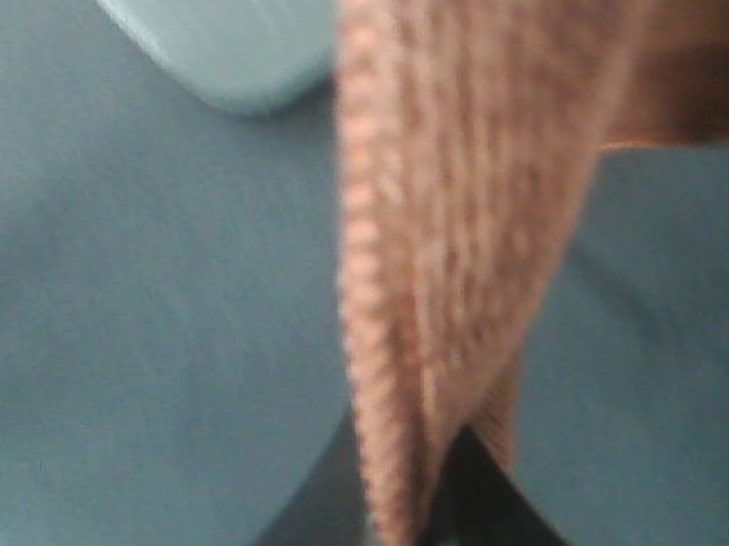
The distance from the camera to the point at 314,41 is 44.5 cm.
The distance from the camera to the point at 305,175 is 45.2 cm.
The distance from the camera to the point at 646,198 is 39.3 cm.
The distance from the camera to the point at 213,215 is 45.9 cm.
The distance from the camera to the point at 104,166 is 49.3 cm.
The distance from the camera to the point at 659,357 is 36.3 cm.
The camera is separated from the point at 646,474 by 34.7 cm.
